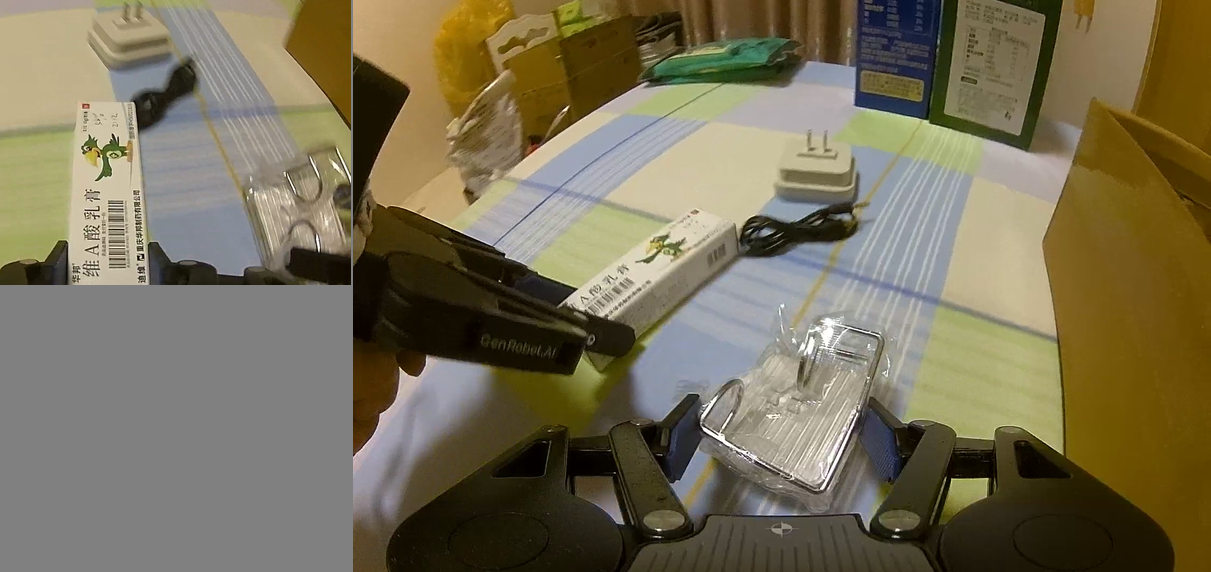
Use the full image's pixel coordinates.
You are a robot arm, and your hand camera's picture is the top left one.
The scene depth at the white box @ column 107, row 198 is 6 inches.
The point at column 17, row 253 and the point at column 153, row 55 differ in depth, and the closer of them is the point at column 17, row 253.
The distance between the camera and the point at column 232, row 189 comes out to 8 inches.
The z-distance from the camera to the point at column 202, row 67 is 11 inches.
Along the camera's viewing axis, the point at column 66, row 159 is 8 inches out.
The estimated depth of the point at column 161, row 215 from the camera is 7 inches.
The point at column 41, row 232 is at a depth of 6 inches.
